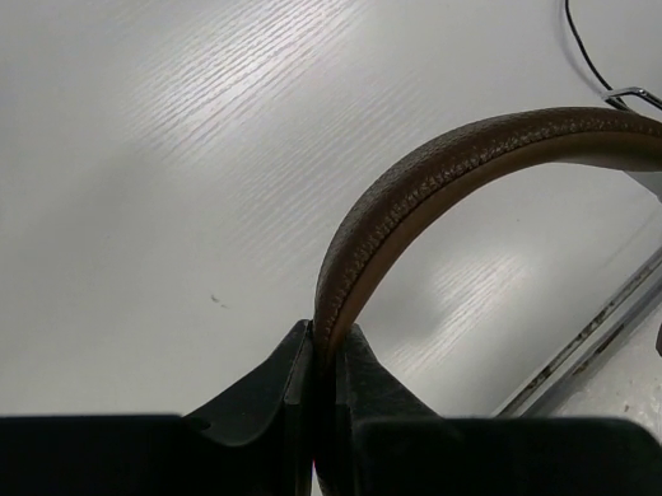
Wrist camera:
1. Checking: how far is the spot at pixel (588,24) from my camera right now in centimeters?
35.8 centimeters
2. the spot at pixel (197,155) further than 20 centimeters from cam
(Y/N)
Y
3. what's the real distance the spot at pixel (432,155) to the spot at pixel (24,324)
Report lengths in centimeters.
27.3 centimeters
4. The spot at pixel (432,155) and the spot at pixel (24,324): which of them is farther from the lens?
the spot at pixel (24,324)
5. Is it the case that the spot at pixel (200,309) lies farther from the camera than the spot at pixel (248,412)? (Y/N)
Y
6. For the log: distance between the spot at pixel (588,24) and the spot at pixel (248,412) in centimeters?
39.0 centimeters
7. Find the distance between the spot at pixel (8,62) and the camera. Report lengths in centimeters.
28.8 centimeters
